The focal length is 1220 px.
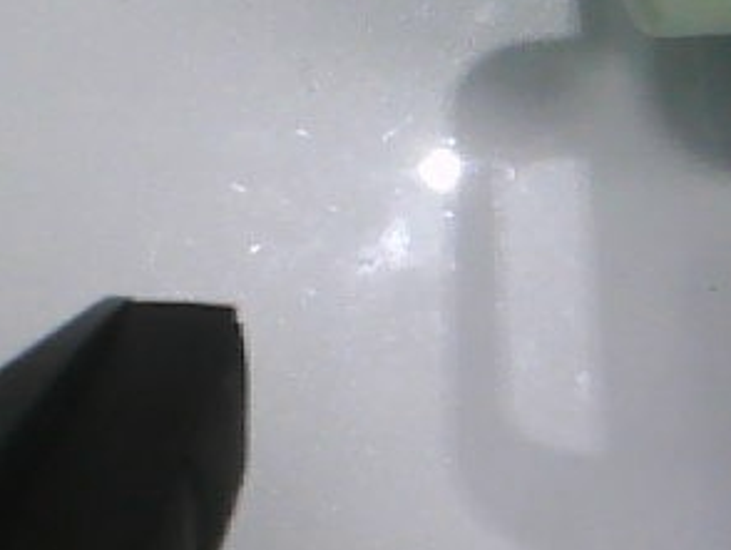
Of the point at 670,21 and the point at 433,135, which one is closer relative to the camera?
the point at 670,21

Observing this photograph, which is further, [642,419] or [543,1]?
[543,1]

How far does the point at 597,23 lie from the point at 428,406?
0.143 metres

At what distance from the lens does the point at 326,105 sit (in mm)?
396

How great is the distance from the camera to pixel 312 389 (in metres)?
0.353

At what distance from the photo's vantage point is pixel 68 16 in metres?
0.424

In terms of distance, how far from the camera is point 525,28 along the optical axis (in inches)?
15.79

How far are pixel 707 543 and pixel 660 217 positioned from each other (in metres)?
0.096

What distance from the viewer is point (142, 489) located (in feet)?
0.300

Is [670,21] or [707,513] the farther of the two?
[707,513]

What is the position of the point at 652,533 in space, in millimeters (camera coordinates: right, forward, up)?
(75, 323, -67)

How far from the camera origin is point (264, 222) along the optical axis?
379 mm

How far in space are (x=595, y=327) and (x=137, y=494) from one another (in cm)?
27.2

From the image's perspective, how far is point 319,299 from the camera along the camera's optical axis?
1.199 ft

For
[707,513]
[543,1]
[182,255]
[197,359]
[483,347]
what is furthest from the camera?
[543,1]

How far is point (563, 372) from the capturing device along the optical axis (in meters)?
0.346

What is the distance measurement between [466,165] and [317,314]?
0.215ft

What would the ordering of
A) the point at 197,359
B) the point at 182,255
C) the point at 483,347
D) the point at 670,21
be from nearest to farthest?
the point at 197,359 → the point at 670,21 → the point at 483,347 → the point at 182,255

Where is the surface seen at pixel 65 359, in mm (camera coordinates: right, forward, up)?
(-24, 103, -6)

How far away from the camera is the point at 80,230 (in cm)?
38.5

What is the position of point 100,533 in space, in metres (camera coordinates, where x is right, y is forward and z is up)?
(-0.017, 0.087, -0.017)

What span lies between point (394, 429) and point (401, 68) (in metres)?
0.123

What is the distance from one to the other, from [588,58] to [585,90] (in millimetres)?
13
